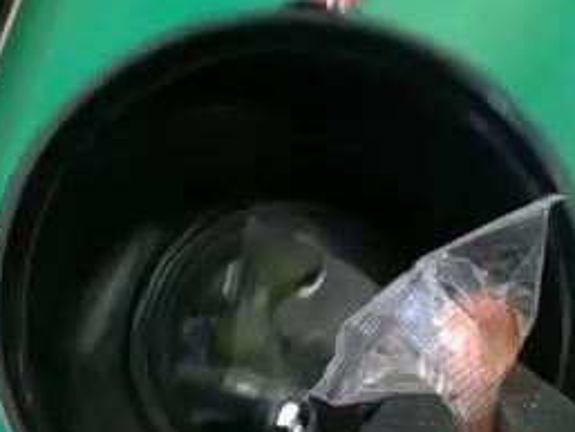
Straight-line distance, the surface at 560,292 to the surface at 374,23?
~86 millimeters
Straight-line distance, the surface at 475,401 to the surface at 549,410?
~10 millimeters
Straight-line distance, the surface at 164,330 to the surface at 21,108?
~105 millimeters
is the surface at 374,23 behind the surface at 294,334 depth-wise
No
Which is nearer in depth, the surface at 164,330 or the surface at 560,292?
The surface at 560,292
